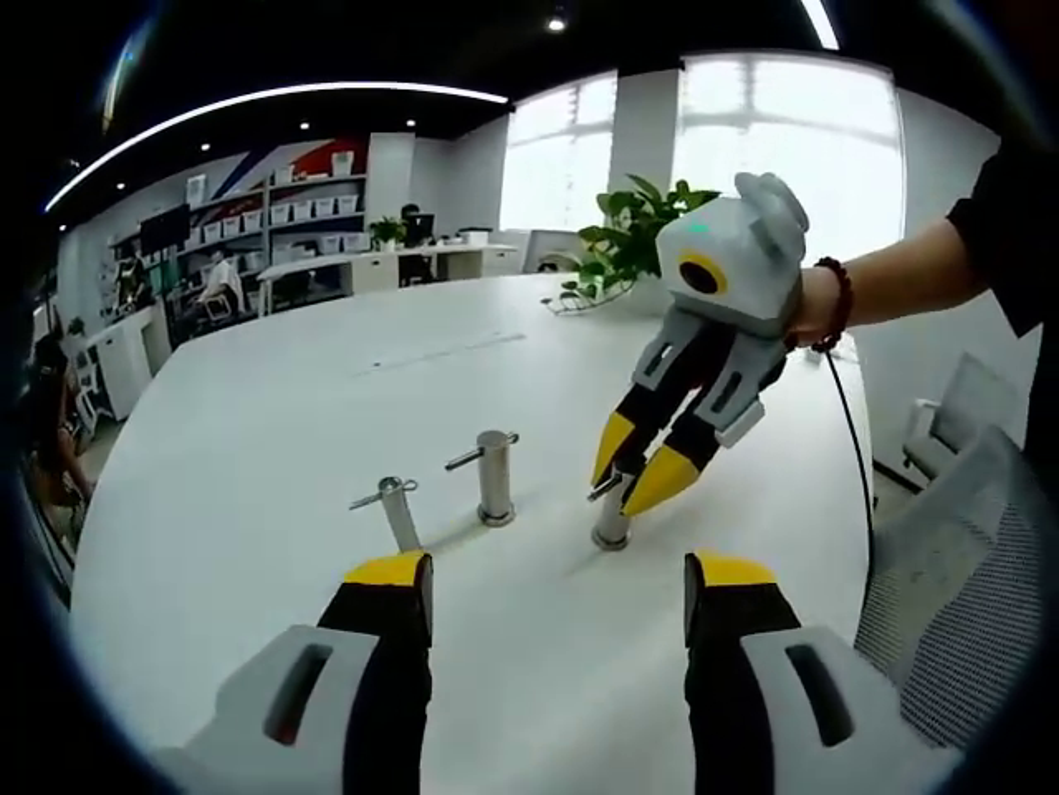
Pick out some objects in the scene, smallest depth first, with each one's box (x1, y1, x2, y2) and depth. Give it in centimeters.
1. green potted plant: [558, 174, 720, 311]; 74.2 cm
2. white desk: [258, 243, 516, 316]; 237.9 cm
3. green potted plant: [369, 217, 407, 252]; 275.8 cm
4. white storage bin: [270, 202, 291, 225]; 313.0 cm
5. black monitor: [404, 214, 435, 247]; 316.4 cm
6. white storage bin: [331, 151, 354, 176]; 342.4 cm
7. white storage bin: [313, 197, 334, 219]; 354.7 cm
8. white storage bin: [338, 194, 359, 215]; 376.9 cm

